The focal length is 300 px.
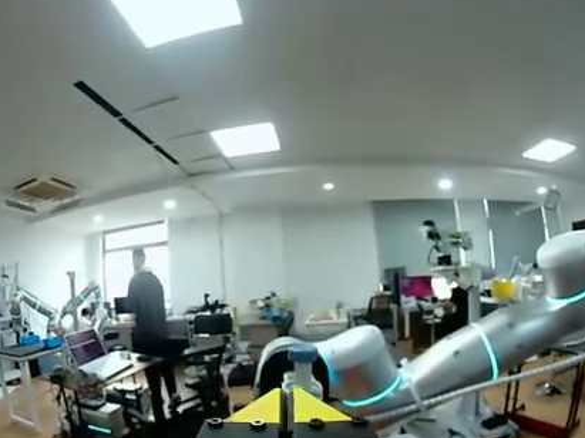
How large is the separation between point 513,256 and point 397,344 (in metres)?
3.241

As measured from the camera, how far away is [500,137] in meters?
2.795

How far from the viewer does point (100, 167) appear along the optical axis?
2.860m

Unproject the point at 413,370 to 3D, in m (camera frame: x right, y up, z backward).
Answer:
(0.190, -0.224, -0.395)

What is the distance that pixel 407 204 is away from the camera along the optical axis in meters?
5.238

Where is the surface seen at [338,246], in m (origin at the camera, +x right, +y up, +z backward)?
(0.764, -0.457, -5.027)

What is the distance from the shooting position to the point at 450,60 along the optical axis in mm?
1752

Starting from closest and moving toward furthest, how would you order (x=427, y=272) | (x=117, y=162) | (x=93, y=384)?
1. (x=93, y=384)
2. (x=117, y=162)
3. (x=427, y=272)

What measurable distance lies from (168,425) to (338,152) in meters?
3.153

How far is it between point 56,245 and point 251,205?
3.639 metres

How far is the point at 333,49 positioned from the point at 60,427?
3.634 m

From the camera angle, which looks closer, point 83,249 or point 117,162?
point 117,162

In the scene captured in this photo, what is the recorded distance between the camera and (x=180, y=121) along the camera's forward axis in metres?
2.404

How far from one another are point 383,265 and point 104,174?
443.2cm

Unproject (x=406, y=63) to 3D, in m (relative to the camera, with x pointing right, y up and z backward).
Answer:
(0.799, 1.156, -1.862)

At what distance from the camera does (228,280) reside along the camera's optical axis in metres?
4.869

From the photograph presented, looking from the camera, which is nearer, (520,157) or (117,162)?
(117,162)

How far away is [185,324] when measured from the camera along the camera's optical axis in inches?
172.20

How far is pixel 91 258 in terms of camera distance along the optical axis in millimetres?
5115

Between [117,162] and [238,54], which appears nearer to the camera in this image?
[238,54]

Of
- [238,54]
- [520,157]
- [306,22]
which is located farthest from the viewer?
[520,157]

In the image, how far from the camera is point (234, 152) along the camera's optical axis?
122.29 inches

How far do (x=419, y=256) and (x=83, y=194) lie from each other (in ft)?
17.913
